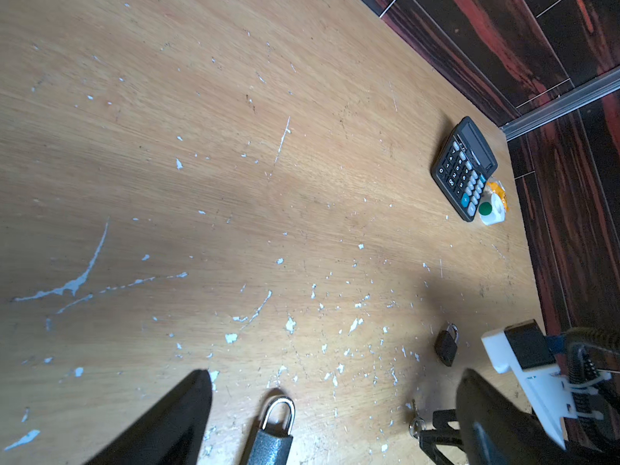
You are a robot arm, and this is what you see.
Do you think pixel (x=606, y=35) or pixel (x=325, y=441) is closer to the camera?
Answer: pixel (x=325, y=441)
does the camera sit more than 37 cm from pixel (x=147, y=261)
Answer: no
How far off is pixel (x=439, y=364) from whoever took this picture, in cm? Number only.
Answer: 32.1
What's the distance from my viewpoint to pixel (x=153, y=395), in cm? Number only.
Answer: 17.1
Estimate depth: pixel (x=295, y=261). [cm] Number only.
Answer: 24.7
